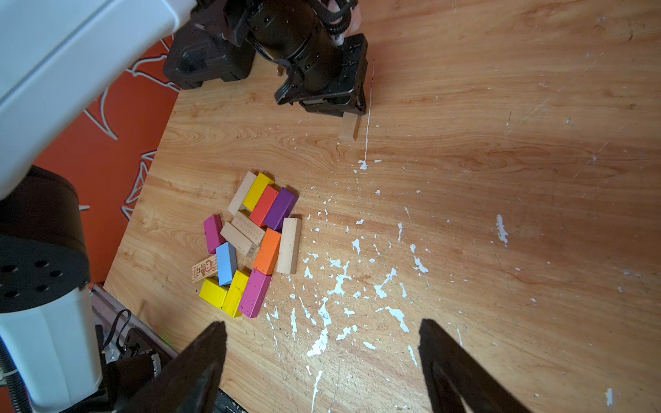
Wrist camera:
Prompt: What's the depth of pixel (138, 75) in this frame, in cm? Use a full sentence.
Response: From the viewpoint of this photo, pixel (138, 75) is 57.0 cm away.

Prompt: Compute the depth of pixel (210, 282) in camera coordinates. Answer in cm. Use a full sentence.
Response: Pixel (210, 282) lies at roughly 38.4 cm from the camera.

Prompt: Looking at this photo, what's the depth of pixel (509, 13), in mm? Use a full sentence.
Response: Pixel (509, 13) appears at a camera distance of 301 mm.

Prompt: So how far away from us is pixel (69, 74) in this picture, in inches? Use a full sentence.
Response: Seen from the camera, pixel (69, 74) lies at a depth of 6.1 in.

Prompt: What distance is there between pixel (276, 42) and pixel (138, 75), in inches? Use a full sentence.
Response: Pixel (276, 42) and pixel (138, 75) are 22.5 in apart.

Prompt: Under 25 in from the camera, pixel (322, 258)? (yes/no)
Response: yes

